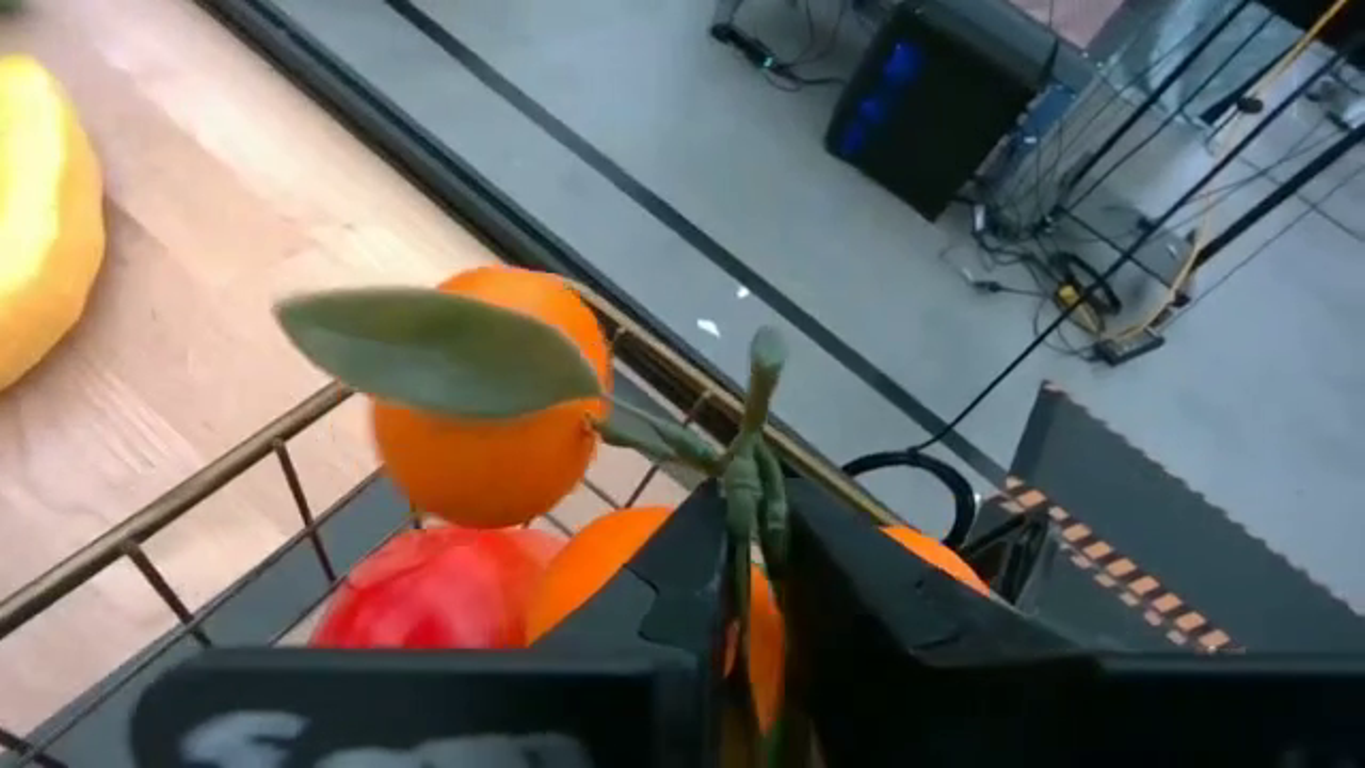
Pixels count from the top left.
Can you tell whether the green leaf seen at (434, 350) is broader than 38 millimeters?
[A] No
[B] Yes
A
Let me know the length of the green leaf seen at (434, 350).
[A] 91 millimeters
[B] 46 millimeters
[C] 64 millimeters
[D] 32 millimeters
B
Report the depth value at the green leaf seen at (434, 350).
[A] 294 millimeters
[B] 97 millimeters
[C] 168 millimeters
B
